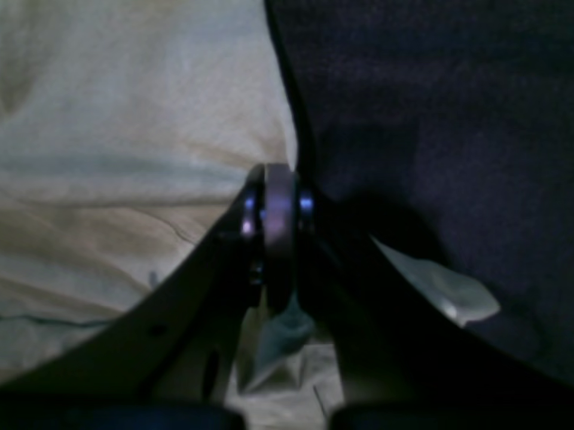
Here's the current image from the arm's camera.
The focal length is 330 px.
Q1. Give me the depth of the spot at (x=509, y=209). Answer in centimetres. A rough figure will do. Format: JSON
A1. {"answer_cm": 14}

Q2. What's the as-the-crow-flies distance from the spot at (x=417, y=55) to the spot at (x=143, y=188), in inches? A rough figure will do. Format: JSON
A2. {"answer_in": 5}

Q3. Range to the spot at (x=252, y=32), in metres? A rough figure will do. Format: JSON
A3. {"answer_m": 0.13}

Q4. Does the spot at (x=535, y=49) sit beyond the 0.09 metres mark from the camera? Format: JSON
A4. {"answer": true}

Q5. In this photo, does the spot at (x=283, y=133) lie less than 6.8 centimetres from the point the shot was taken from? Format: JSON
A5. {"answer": false}

